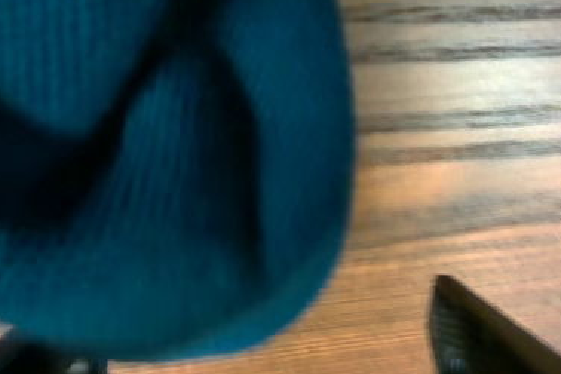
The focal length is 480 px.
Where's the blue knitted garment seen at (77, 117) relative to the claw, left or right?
Confirmed: left.
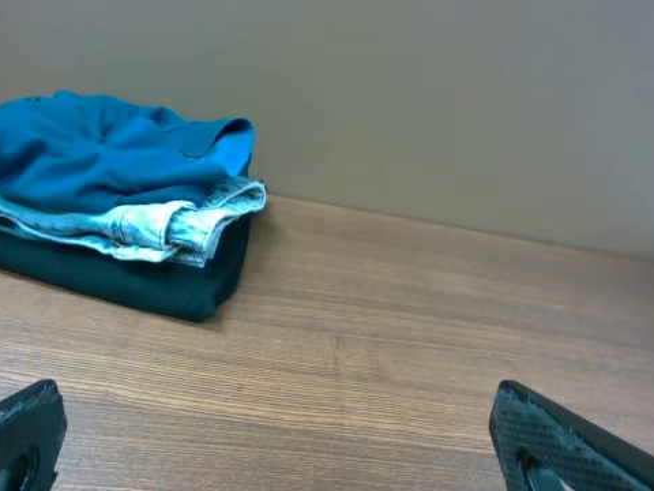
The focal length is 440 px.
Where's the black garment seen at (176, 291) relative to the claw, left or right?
Confirmed: left.
